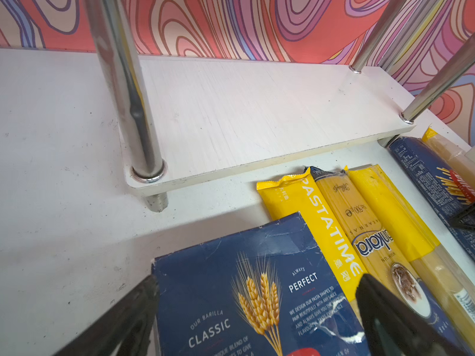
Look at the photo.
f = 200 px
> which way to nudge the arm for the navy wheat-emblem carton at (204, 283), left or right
left
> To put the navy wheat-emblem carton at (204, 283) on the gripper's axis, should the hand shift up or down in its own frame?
down
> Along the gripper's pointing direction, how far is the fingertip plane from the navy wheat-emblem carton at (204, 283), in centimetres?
3.9
